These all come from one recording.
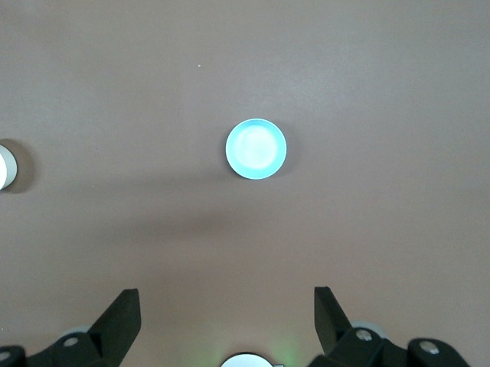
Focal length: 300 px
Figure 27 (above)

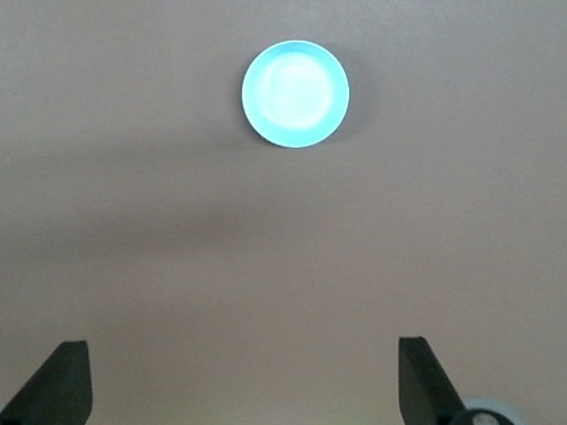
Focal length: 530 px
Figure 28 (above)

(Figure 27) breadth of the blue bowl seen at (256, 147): 12.3 centimeters
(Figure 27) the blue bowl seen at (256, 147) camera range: 60.9 centimeters
